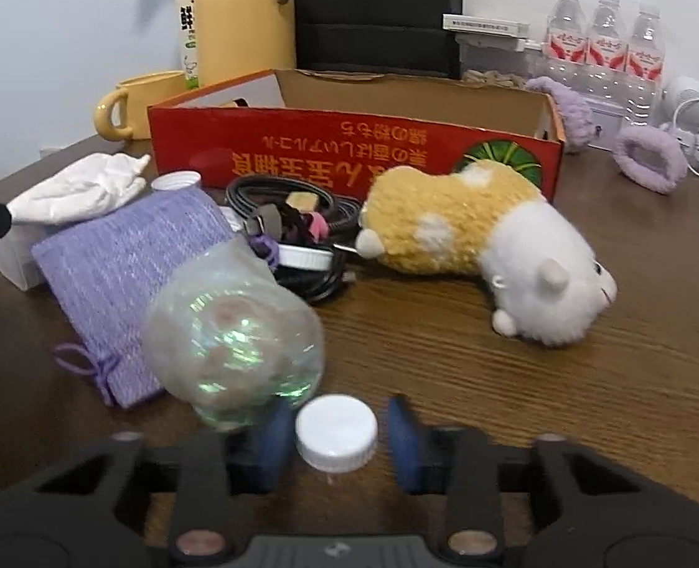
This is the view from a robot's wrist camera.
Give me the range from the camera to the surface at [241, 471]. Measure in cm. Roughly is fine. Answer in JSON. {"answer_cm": 9}
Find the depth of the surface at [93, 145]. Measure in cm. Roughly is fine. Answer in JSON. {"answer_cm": 53}
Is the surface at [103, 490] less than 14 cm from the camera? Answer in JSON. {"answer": true}
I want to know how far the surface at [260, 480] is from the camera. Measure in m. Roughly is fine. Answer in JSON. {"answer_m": 0.09}
